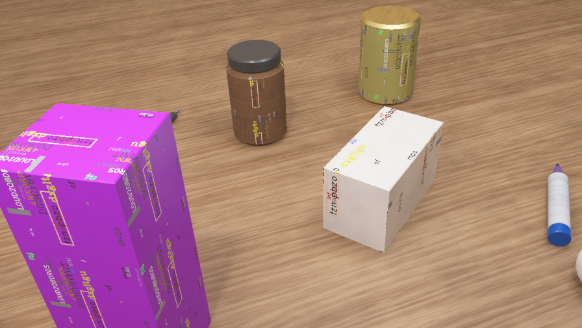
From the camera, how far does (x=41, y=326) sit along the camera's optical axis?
43.5 centimetres

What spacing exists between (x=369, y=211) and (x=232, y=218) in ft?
0.474

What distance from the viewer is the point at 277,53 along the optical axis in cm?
58.3

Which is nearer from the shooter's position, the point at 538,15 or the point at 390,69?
the point at 390,69

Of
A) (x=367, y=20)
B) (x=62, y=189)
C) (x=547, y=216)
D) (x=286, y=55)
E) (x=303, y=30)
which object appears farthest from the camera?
(x=303, y=30)

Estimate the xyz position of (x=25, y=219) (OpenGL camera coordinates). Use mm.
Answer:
(-148, -31, -295)

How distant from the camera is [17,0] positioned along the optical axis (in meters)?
1.107

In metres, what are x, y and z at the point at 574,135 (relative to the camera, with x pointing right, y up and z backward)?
(0.335, 0.034, -0.629)

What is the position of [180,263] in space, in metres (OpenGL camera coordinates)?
(-0.074, -0.067, -0.356)

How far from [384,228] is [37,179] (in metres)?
0.293

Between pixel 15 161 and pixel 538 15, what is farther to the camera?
pixel 538 15

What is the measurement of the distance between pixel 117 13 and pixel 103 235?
0.832 meters

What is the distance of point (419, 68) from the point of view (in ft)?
2.572

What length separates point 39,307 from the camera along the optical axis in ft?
1.479

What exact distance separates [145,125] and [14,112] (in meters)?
0.513

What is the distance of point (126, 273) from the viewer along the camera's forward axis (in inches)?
11.98

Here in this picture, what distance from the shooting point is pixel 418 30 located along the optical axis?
65.5 centimetres

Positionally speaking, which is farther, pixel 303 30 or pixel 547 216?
pixel 303 30

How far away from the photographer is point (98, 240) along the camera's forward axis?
11.50 inches

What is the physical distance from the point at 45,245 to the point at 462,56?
67.9 centimetres

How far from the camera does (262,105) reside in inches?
23.54

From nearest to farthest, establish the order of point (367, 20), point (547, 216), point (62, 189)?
point (62, 189)
point (547, 216)
point (367, 20)

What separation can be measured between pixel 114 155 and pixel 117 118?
1.54 inches
